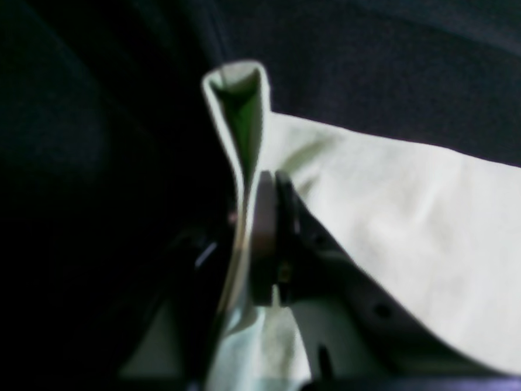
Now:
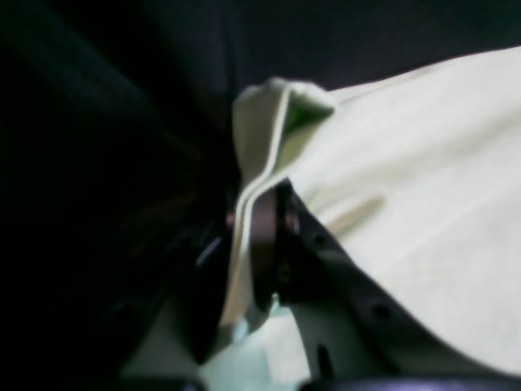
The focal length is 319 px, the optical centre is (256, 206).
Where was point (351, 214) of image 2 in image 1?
hidden
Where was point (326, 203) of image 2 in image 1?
hidden
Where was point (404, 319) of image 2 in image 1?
on the gripper
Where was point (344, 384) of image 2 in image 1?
on the gripper
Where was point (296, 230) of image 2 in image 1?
on the gripper
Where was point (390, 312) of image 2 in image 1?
on the gripper
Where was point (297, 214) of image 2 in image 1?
on the gripper
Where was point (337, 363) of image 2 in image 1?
on the gripper
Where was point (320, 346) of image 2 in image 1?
on the gripper
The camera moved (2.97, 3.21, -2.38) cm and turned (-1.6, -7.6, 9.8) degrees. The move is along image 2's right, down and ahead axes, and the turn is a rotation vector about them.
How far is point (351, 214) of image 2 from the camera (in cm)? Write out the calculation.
In image 1: hidden, so can't triangulate
Estimated depth ≈ 13.5 cm
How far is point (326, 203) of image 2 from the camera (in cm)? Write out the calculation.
In image 1: hidden, so can't triangulate
Estimated depth ≈ 13.2 cm
